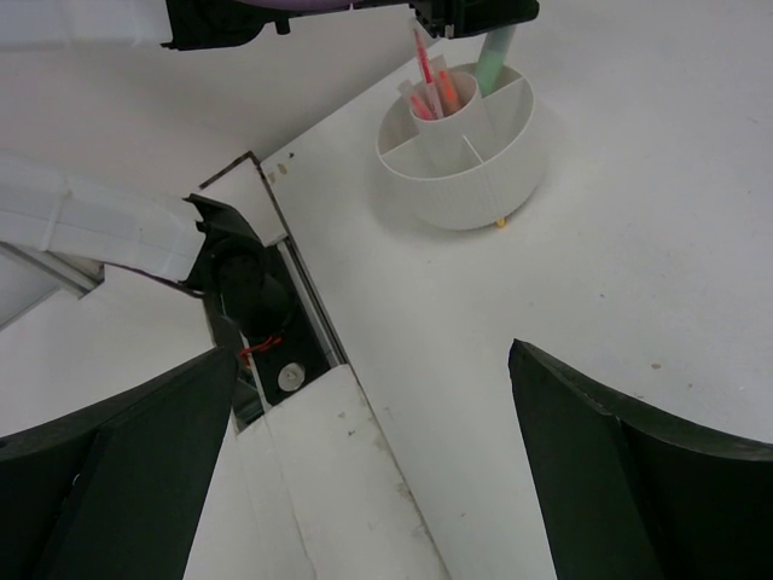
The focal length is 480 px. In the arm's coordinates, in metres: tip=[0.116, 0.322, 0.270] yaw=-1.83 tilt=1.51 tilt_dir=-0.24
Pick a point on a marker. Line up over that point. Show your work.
Marker: at (494, 58)
Where the gripper would land: (514, 512)
Error right in the picture ≈ 0.062 m (as if seen from straight overhead; perspective puts the point's pixel left of the landing spot)
Error up in the picture ≈ 0.327 m
Picture right, in the arm's axes = (cos(yaw), sin(yaw)) = (cos(-1.83), sin(-1.83)) = (-0.256, -0.967)
Picture up, in the arm's axes = (-sin(yaw), cos(yaw)) = (0.967, -0.256)
Move = error right × picture right + error up × picture up = 0.062 × (-0.256, -0.967) + 0.327 × (0.967, -0.256) = (0.300, -0.144) m
Target = tip + move = (0.116, 0.322) + (0.300, -0.144) = (0.416, 0.178) m
Distance to move = √(0.300² + (-0.144)²) = 0.333 m
Lined up before moving (within 0.02 m)? 0.333 ≥ 0.02, so no
